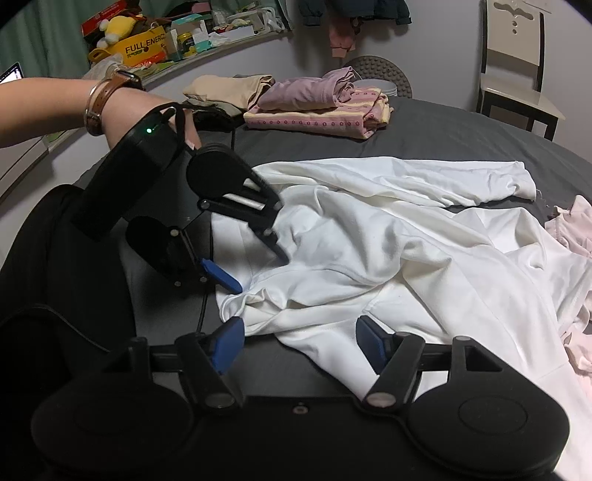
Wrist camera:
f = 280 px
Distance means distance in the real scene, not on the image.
point x=399, y=77 to point x=172, y=350 dist - 182.1 centimetres.
farther from lens, point x=317, y=407 or point x=399, y=77 - Point x=399, y=77.
camera depth of point x=131, y=108 - 15.0 centimetres.
which nearer point x=172, y=350 vs point x=179, y=92 - Point x=172, y=350.
point x=154, y=339/point x=338, y=240 closer to camera - Point x=338, y=240.
Distance (point x=179, y=92, point x=338, y=240) - 96.9 centimetres.
